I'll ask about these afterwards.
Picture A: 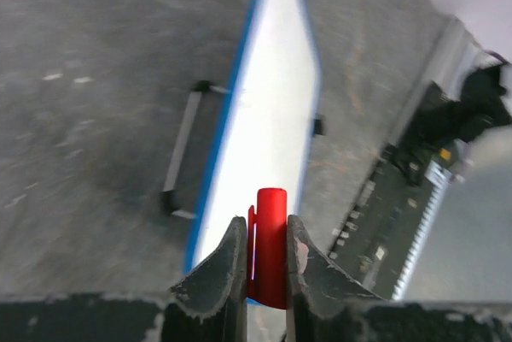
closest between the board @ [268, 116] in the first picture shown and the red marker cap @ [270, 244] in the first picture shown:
The red marker cap.
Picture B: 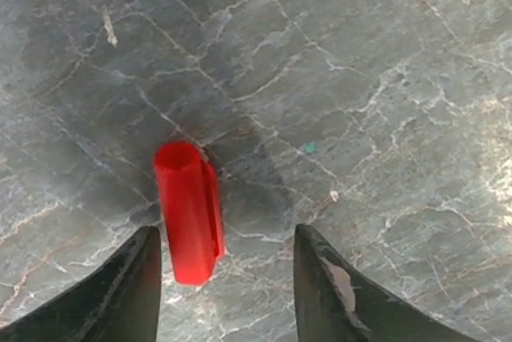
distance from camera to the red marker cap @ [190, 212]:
13.9 cm.
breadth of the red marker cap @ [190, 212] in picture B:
1.4 cm.
